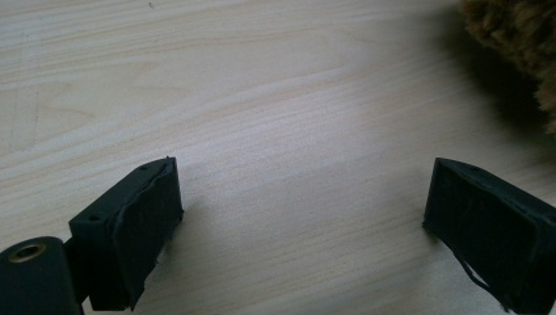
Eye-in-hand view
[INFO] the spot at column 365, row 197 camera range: 10.4 cm
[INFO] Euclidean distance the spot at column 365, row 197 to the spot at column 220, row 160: 5.6 cm
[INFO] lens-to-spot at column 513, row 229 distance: 6.2 cm
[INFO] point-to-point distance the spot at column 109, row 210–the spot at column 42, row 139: 8.5 cm
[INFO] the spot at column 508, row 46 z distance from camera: 10.8 cm
